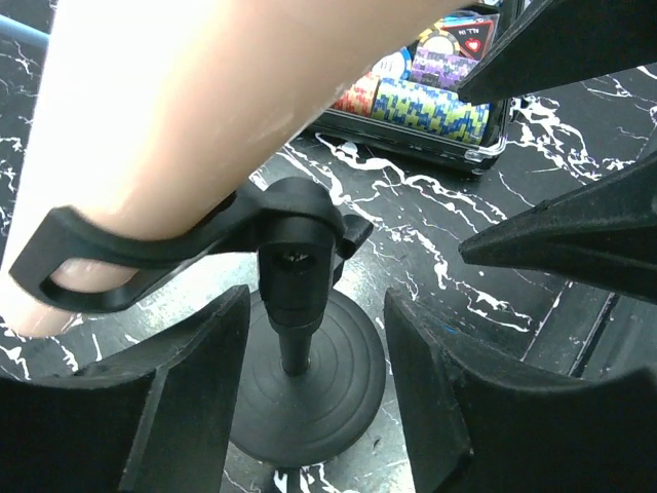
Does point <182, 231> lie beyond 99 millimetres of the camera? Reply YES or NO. NO
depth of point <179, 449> 78 millimetres
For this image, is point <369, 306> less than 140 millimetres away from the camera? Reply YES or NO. NO
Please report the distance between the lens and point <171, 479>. 78 millimetres
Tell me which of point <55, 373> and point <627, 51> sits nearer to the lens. Point <627, 51>
